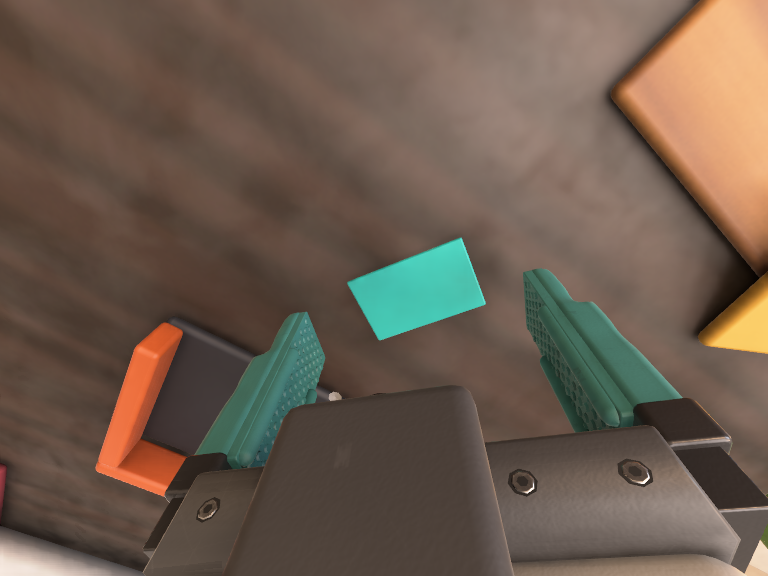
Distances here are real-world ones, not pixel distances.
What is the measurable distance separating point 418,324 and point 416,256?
0.042 meters

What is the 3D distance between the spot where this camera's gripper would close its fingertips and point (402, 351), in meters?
0.058

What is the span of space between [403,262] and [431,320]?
39 millimetres

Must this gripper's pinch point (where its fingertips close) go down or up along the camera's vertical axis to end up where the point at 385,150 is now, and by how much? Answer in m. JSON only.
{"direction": "up", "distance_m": 0.076}

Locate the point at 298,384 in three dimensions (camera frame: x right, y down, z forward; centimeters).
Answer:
(-3.3, 3.8, 13.5)

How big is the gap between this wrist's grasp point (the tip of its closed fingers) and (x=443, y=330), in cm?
4.9

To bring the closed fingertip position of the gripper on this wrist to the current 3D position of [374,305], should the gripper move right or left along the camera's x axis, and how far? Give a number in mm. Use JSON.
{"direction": "left", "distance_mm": 20}

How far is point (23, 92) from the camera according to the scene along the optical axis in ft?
0.506

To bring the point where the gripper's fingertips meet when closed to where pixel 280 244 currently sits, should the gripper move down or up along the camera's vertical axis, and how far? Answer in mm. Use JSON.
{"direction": "up", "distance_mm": 36}

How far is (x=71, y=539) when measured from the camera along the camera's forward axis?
0.339m

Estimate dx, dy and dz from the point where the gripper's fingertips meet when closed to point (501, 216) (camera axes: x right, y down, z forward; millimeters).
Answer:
(43, -48, 11)

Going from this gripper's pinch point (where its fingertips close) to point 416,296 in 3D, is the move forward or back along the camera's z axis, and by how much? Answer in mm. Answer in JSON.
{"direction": "forward", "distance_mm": 32}

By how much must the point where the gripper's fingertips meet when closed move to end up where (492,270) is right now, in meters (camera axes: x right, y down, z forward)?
(0.043, -0.023, 0.024)

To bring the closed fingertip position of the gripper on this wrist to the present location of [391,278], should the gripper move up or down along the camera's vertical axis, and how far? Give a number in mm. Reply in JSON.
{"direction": "up", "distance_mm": 19}

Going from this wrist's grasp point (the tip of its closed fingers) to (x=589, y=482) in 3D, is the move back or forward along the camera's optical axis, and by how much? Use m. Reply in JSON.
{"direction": "back", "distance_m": 0.100}

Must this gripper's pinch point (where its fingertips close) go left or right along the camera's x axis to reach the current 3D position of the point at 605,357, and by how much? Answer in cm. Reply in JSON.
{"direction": "right", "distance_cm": 4.4}

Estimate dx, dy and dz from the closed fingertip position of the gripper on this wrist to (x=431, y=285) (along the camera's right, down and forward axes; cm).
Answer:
(1.1, -1.5, 2.8)

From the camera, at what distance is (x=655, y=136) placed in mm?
141

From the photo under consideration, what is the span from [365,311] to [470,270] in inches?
2.43

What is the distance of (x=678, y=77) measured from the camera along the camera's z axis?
13.1 centimetres
